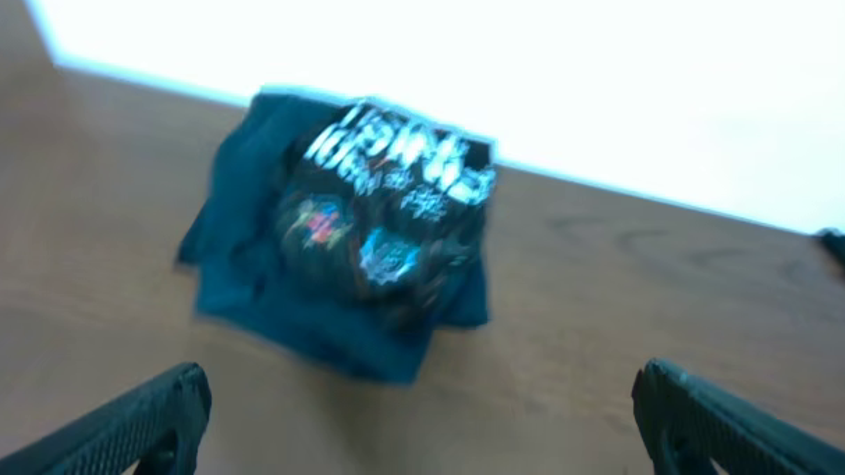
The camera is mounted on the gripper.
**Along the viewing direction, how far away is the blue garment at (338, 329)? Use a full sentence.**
The distance between the lens and the blue garment at (338, 329) is 16.4in.

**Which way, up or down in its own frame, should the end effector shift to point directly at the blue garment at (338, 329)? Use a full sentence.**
In the gripper frame, the vertical direction toward the blue garment at (338, 329) is down.

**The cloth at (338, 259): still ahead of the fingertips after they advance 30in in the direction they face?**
No.

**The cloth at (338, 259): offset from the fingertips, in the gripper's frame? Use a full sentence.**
The fingertips will meet the cloth at (338, 259) after a gripper-frame move of 2.9in to the left, 5.0in down and 10.5in forward.

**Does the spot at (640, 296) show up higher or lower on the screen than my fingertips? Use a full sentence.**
The spot at (640, 296) is higher in the image.

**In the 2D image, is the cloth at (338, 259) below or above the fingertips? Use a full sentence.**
The cloth at (338, 259) appears above the fingertips in the 2D image.

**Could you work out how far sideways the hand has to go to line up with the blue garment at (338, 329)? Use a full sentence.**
The side offset from the fingertips to the blue garment at (338, 329) works out to 3.1in to the left.

